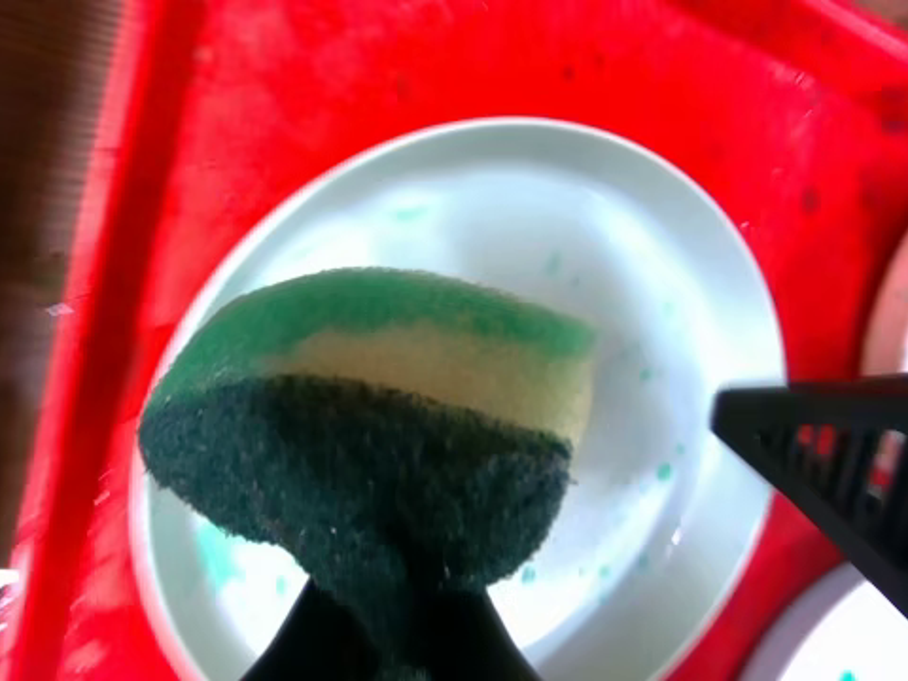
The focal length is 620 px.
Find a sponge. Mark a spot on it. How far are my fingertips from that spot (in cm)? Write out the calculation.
Where the fingertips would meet: at (392, 559), depth ≈ 9.5 cm
Sponge: at (369, 405), depth ≈ 6.9 cm
Forward = object depth − fingertip depth = 6.9 − 9.5 = -2.6 cm
Right of the fingertips ≈ -0.2 cm
Down from the fingertips ≈ -2.7 cm
Distance = √(forward² + right² + down²) = √((-2.6)² + (-0.2)² + (-2.7)²) = 3.8 cm
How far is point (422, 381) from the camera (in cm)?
7.1
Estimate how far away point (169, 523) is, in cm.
15.7
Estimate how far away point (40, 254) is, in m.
0.14
